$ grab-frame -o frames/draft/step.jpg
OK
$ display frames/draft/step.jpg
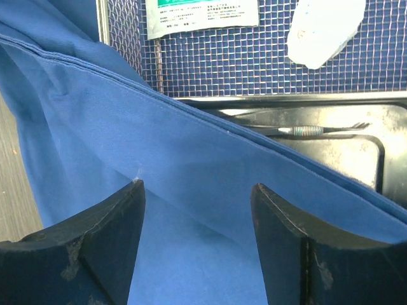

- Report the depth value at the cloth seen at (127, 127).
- 19.2 centimeters
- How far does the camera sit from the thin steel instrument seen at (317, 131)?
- 23.5 centimeters
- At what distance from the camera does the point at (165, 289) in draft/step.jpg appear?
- 22.5 centimeters
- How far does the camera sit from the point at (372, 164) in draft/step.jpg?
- 23.3 centimeters
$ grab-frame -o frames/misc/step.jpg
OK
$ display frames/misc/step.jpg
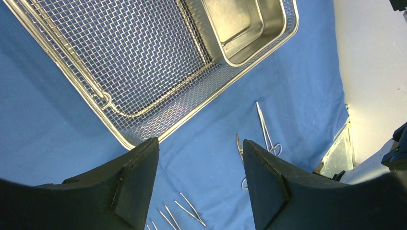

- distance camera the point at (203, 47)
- 32.0 centimeters
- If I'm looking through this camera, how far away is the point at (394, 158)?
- 27.5 centimeters
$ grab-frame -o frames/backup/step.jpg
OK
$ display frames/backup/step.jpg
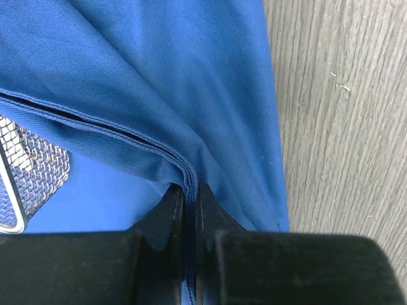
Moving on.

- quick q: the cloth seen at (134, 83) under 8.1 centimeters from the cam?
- no
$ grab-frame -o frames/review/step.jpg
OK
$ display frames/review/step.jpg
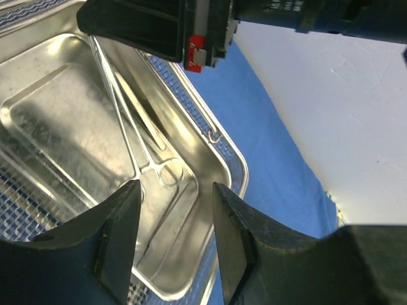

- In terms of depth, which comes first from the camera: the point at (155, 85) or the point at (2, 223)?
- the point at (2, 223)
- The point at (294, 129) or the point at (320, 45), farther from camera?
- the point at (294, 129)
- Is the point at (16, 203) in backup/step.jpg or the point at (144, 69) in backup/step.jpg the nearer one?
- the point at (144, 69) in backup/step.jpg
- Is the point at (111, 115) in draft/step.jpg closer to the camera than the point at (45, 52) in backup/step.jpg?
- no
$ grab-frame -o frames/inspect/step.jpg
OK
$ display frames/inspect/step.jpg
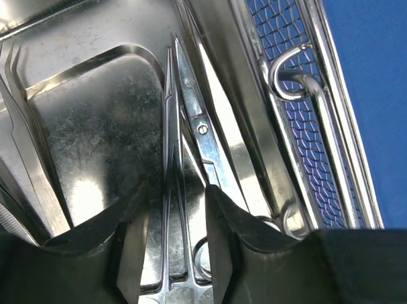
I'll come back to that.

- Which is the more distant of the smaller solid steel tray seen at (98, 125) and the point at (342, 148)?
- the smaller solid steel tray seen at (98, 125)
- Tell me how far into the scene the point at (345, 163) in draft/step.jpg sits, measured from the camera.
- 23.6 centimeters
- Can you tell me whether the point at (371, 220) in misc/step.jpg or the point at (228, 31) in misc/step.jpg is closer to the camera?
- the point at (371, 220) in misc/step.jpg
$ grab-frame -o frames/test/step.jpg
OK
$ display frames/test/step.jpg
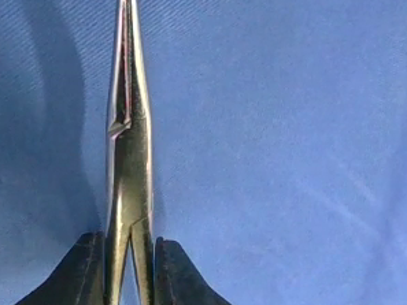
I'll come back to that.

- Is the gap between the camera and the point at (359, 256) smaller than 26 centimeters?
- yes
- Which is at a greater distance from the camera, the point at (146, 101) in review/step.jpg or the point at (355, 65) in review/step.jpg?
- the point at (355, 65) in review/step.jpg
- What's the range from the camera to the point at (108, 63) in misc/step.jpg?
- 25.0 centimeters
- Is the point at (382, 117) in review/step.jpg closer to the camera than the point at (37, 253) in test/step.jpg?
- no
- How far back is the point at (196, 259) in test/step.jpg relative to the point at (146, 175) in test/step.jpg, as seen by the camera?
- 3.3 centimeters
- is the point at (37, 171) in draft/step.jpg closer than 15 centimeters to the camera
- no
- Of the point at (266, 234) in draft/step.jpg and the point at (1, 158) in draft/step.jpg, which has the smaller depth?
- the point at (266, 234) in draft/step.jpg
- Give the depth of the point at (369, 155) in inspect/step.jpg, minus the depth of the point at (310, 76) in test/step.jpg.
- 3.6 centimeters
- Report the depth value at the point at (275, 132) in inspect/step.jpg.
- 11.9 centimeters
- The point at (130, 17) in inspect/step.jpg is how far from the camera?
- 13.4 centimeters
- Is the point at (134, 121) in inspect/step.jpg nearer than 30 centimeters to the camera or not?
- yes
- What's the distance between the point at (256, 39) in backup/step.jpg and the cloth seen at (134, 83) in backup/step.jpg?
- 6.8 centimeters
